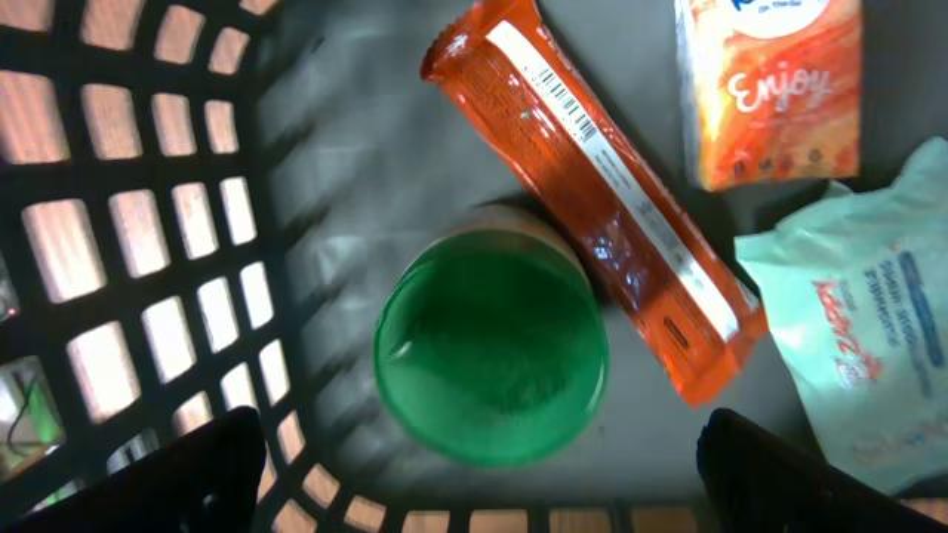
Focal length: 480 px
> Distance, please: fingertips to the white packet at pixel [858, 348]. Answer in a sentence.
Distance from the claw tips to the white packet at pixel [858, 348] is estimated at 0.169 m.
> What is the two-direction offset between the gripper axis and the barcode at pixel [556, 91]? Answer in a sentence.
The alignment correction needed for the barcode at pixel [556, 91] in gripper coordinates is 0.029 m to the right and 0.053 m up.
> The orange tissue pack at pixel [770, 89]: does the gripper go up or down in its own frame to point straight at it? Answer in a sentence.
To aim directly at the orange tissue pack at pixel [770, 89], the end effector must shift, in its own frame, up.
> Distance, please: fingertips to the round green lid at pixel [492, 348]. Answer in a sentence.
Distance from the claw tips to the round green lid at pixel [492, 348] is estimated at 0.036 m.
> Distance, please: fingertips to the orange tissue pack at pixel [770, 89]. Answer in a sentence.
Distance from the claw tips to the orange tissue pack at pixel [770, 89] is estimated at 0.151 m.
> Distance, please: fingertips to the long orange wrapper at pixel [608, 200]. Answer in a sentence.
Distance from the claw tips to the long orange wrapper at pixel [608, 200] is estimated at 0.116 m.
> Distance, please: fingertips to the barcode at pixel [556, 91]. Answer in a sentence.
Distance from the claw tips to the barcode at pixel [556, 91] is estimated at 0.129 m.
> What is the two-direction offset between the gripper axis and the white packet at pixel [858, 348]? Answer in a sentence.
The in-plane displacement from the gripper axis to the white packet at pixel [858, 348] amounts to 0.146 m to the right and 0.036 m down.
